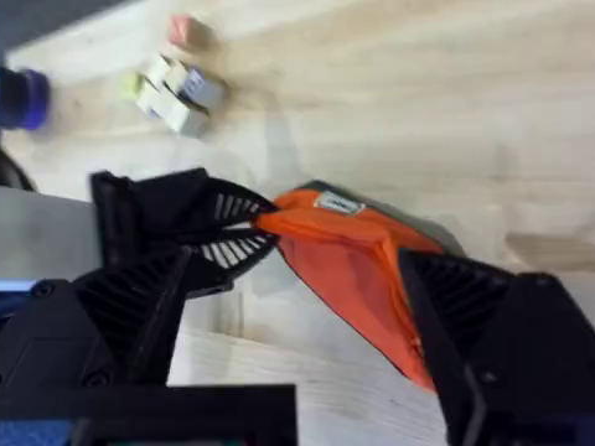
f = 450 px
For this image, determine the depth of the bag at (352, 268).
The depth is 0.321 metres.

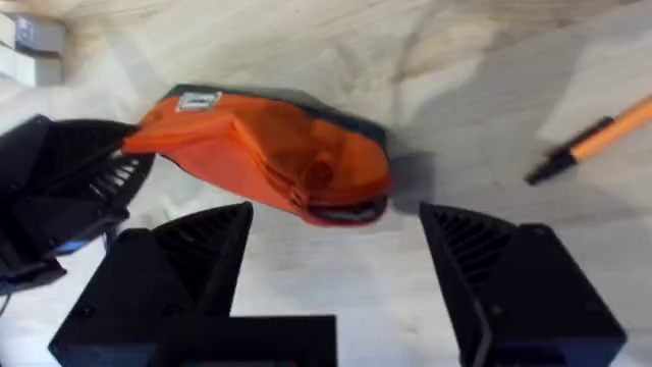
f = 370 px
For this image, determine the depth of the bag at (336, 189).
The depth is 0.241 metres.

